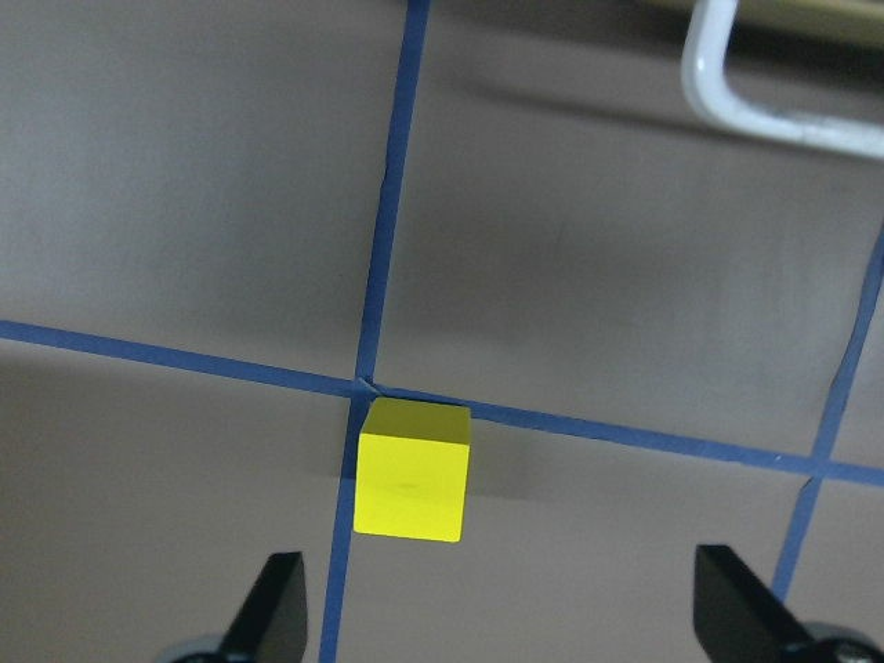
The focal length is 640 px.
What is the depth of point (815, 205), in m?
0.29
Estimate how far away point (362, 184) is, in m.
0.30
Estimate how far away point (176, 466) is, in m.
0.33
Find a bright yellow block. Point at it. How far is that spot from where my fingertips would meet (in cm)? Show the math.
Where the fingertips would meet: pixel (495, 563), depth: about 16.0 cm
Bright yellow block: pixel (409, 477), depth: about 29.4 cm
Forward = object depth - fingertip depth = 29.4 - 16.0 = 13.4 cm
Right of the fingertips: about -3.0 cm
Down from the fingertips: about 0.9 cm
Total distance = sqrt(forward^2 + right^2 + down^2) = sqrt(13.4^2 + (-3.0)^2 + 0.9^2) = 13.8 cm
